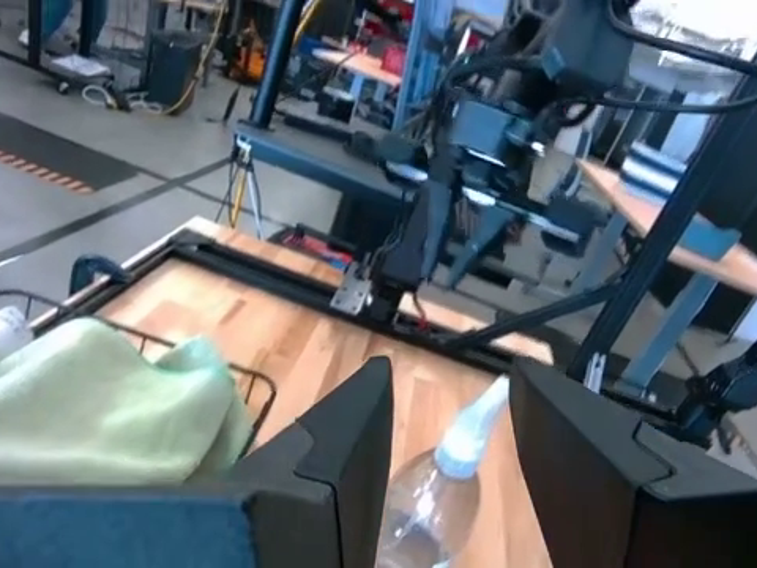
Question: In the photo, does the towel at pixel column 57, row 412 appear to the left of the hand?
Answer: Yes

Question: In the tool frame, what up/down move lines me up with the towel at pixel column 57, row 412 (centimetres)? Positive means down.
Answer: 15.7

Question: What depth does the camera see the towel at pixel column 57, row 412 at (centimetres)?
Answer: 37.2

